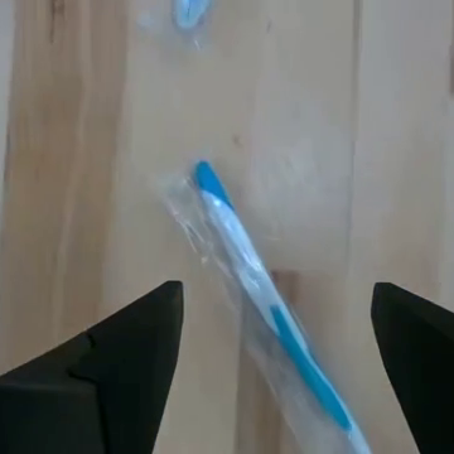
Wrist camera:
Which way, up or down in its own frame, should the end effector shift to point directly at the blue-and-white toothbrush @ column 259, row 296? down
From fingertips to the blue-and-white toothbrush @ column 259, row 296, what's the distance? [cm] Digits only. 5.3
